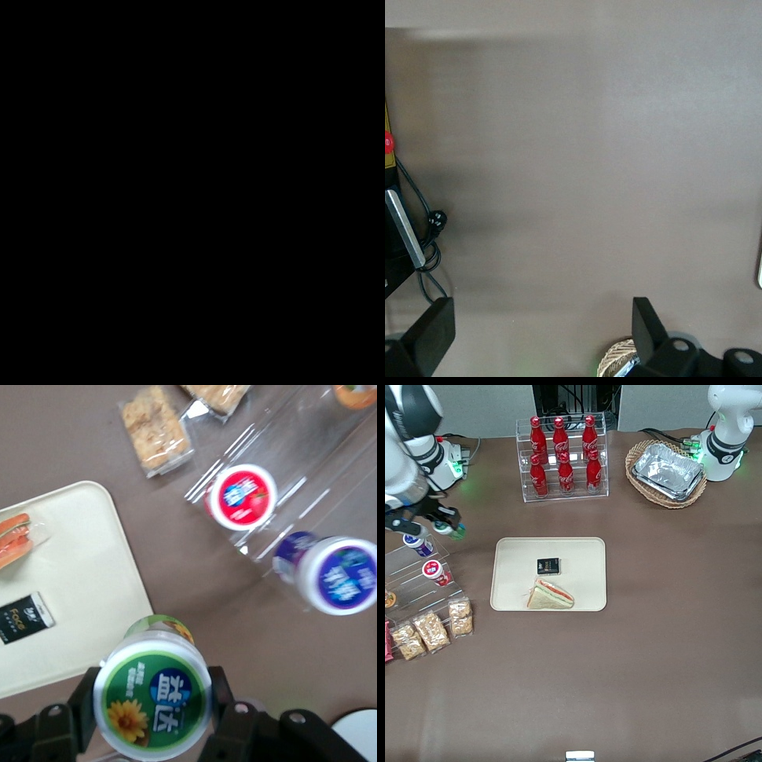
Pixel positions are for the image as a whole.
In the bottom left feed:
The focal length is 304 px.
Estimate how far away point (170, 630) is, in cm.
17.5
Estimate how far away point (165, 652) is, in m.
0.134
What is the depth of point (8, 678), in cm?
47.7
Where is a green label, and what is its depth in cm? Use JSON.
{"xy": [152, 692], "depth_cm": 13.3}
